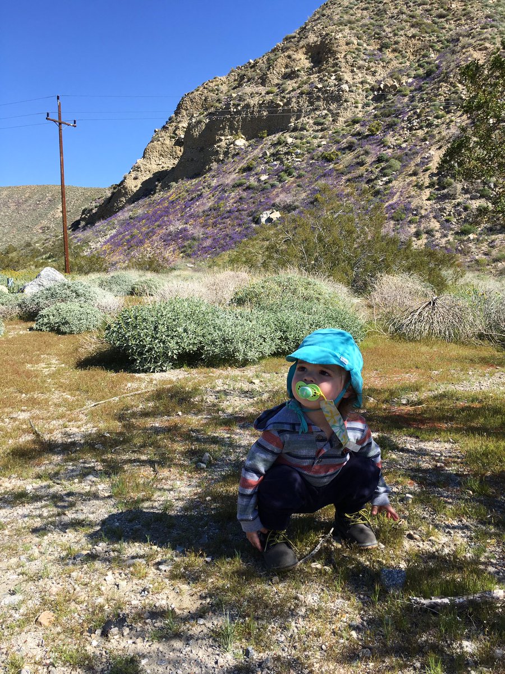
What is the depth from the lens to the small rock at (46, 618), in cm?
214.6
